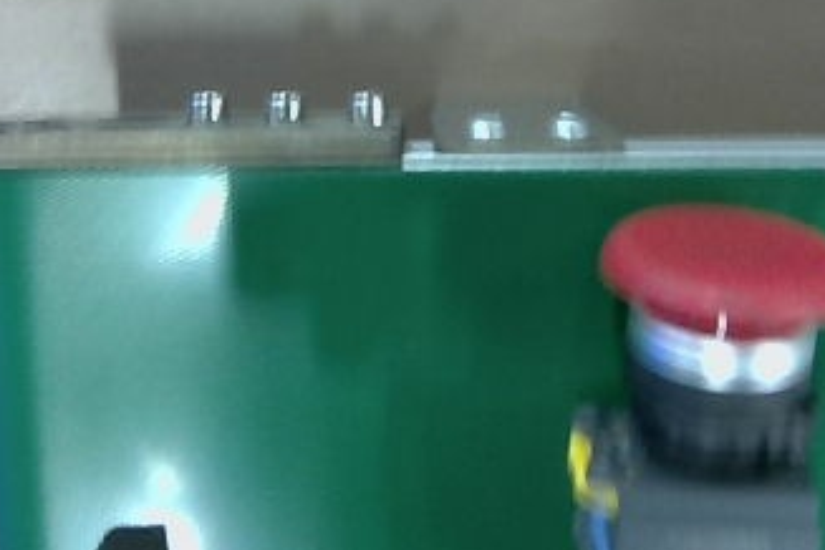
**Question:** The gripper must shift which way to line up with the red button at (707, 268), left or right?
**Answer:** right

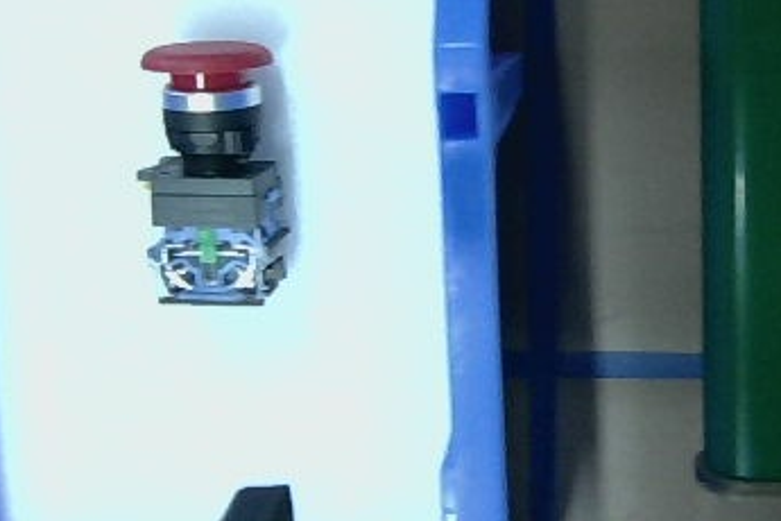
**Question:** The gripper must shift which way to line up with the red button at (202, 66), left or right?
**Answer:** left

